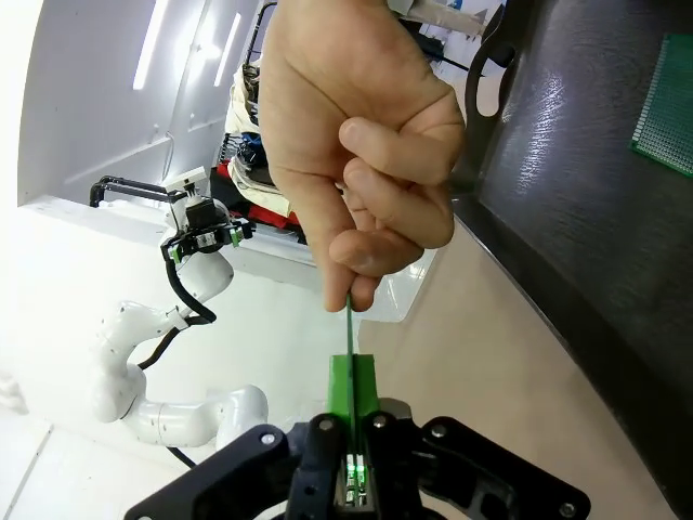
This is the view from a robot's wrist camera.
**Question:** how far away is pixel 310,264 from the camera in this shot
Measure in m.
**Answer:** 2.08

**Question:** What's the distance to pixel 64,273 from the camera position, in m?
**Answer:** 1.76

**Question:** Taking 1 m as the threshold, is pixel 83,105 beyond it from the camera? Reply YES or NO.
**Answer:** YES

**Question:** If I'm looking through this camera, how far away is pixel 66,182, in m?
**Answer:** 2.04

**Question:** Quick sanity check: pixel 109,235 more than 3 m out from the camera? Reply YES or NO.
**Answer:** NO

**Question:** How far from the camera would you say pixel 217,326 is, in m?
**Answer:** 1.94

